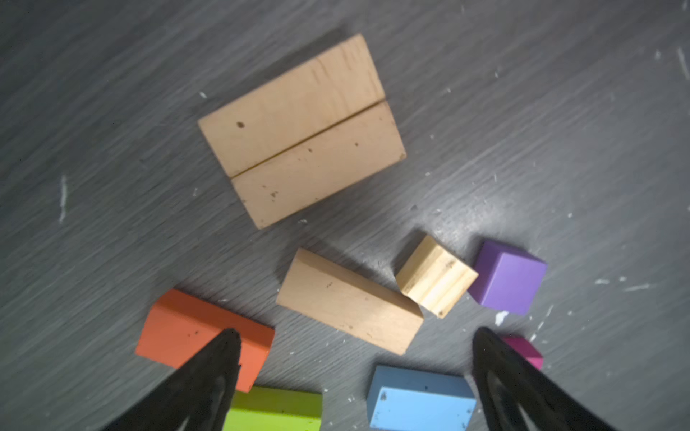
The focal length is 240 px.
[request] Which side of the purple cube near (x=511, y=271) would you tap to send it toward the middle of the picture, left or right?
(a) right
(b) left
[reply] a
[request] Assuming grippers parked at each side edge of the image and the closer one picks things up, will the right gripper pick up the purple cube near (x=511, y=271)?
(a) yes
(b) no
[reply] a
